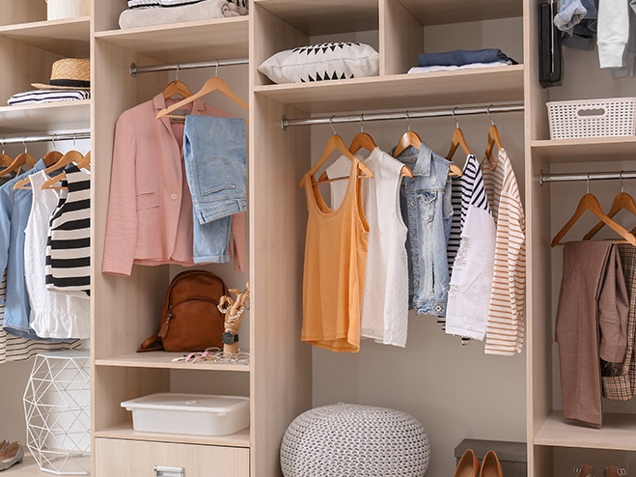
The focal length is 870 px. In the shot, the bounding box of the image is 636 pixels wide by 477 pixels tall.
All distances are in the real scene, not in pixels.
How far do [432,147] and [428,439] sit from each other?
105 centimetres

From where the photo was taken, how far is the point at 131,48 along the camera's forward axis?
10.7ft

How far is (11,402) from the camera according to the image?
12.6 ft

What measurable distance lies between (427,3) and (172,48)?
0.97m

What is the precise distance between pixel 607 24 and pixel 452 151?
2.16 feet

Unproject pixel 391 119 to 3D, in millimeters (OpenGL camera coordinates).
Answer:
(251, 409, -3004)

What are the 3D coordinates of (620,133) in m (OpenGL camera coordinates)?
(0.89, 0.31, -2.60)

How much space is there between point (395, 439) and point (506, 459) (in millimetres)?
403

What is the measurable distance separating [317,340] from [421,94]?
0.92 metres

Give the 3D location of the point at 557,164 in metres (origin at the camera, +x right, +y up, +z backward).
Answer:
(0.84, 0.26, -3.10)

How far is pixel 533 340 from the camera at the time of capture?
2572 mm

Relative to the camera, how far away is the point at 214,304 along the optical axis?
10.9 ft

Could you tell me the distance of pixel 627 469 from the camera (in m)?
2.99

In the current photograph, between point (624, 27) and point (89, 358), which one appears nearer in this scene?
point (624, 27)

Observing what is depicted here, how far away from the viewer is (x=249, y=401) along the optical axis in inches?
120

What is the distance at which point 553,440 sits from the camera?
8.39ft

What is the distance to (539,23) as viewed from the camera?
2758 mm

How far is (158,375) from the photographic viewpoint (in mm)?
3493

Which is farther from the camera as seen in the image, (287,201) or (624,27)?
(287,201)

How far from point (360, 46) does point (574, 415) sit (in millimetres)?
1341
